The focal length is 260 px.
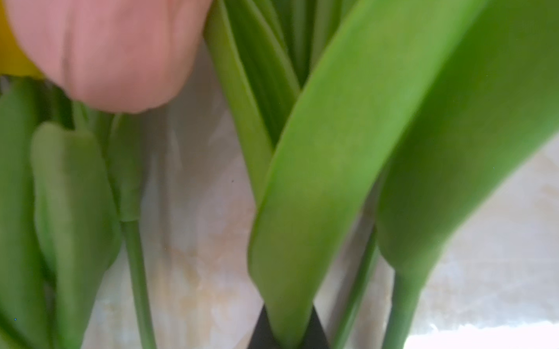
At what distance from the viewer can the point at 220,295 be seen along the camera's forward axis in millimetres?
116

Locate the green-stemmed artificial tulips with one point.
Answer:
(347, 147)

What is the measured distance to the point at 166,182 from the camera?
0.11 metres

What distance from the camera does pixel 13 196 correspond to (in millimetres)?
80

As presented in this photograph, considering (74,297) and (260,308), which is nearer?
(74,297)

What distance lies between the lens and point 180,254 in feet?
0.38

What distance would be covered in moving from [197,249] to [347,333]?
6.8cm

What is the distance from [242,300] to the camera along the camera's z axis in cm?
11.5

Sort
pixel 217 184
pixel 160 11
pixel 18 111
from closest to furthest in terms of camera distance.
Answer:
pixel 160 11, pixel 18 111, pixel 217 184

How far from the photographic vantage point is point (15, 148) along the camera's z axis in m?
0.08

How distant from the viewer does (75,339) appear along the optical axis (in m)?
0.10

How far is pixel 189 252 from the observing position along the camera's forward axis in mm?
116

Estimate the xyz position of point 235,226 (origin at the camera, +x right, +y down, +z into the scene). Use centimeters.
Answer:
(-1.8, 2.0, 11.0)

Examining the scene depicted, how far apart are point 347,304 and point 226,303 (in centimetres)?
5.1

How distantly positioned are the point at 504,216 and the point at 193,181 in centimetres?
11.5

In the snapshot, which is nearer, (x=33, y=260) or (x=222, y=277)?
(x=33, y=260)

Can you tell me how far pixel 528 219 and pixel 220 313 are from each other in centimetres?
12.1

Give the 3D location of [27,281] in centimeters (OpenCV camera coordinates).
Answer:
(-8.1, 3.2, 8.9)
